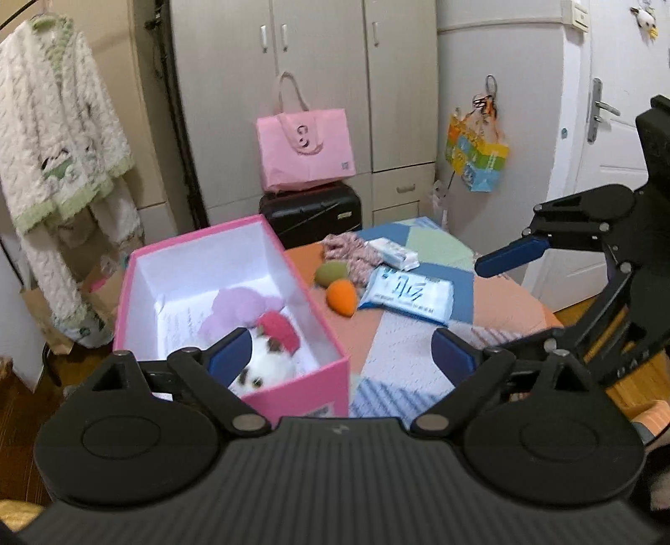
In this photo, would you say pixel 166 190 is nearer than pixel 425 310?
No

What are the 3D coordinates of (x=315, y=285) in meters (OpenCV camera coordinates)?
(-0.035, 0.042, 0.480)

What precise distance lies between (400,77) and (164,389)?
4.359 ft

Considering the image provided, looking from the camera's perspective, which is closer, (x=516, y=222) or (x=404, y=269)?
(x=404, y=269)

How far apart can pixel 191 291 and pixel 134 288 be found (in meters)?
0.109

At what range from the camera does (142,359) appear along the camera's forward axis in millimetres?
294

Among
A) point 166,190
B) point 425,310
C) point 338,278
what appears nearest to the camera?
point 425,310

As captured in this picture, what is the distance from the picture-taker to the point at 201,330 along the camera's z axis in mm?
367

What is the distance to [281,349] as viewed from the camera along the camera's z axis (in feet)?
0.980

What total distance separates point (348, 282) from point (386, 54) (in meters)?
1.051

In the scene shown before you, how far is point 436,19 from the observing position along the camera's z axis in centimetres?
103.8

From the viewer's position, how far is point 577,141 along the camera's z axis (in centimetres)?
72.5

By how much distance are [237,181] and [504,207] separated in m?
1.000

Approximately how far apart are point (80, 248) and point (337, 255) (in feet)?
4.113

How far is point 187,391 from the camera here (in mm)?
73

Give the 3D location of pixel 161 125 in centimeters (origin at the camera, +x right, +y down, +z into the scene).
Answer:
(-72.7, -54.8, 105.8)

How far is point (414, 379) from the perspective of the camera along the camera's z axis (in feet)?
1.086

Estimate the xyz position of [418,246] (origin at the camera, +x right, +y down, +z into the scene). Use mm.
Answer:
(147, -22, 558)

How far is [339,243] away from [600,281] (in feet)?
4.993

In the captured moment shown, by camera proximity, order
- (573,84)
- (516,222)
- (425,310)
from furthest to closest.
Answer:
1. (516,222)
2. (573,84)
3. (425,310)

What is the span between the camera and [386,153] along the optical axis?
127.9 cm

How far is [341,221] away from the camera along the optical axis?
109.1 centimetres

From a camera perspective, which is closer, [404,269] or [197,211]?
[404,269]
